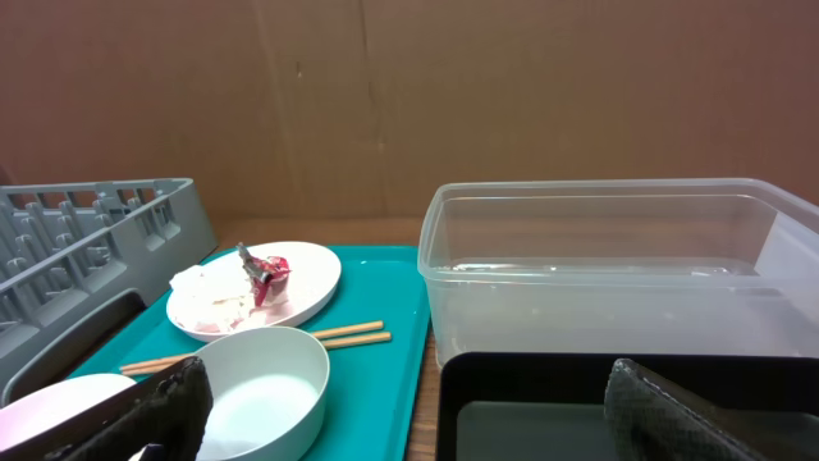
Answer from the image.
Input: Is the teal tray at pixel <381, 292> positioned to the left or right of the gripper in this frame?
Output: Left
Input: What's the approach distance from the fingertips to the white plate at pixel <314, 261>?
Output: 36.3 centimeters
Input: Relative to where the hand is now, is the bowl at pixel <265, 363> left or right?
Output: Left
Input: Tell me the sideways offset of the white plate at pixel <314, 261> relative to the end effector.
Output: 11.2 centimeters to the left
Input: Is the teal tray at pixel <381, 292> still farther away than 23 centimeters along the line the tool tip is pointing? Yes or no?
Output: Yes
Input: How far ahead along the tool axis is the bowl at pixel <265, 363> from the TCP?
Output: 19.2 centimeters
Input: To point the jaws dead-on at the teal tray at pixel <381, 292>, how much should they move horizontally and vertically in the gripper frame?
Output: 2.8 centimeters to the left, 18.2 centimeters down
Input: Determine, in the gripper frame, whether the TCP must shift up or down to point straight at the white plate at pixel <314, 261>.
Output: Down
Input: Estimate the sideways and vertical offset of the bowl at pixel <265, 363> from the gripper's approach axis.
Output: 11.7 centimeters to the left, 17.1 centimeters down
